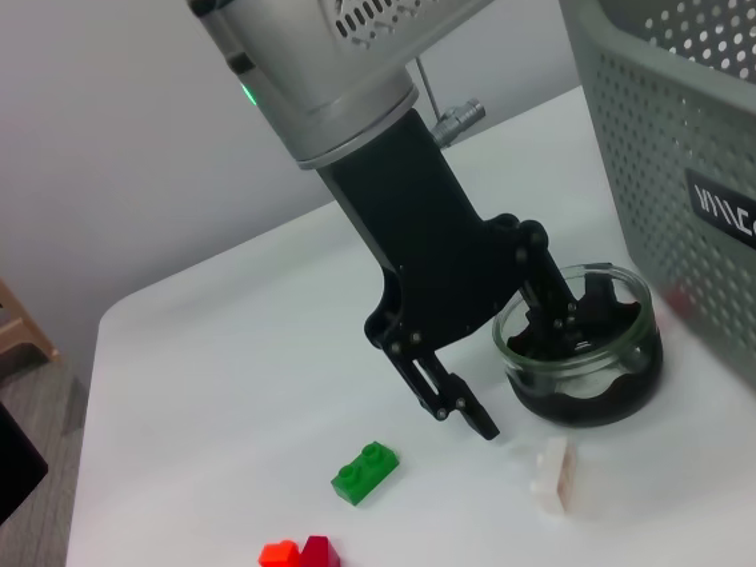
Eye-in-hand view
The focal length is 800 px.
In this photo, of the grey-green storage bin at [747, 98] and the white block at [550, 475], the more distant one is the white block.
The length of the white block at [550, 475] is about 0.035 m.
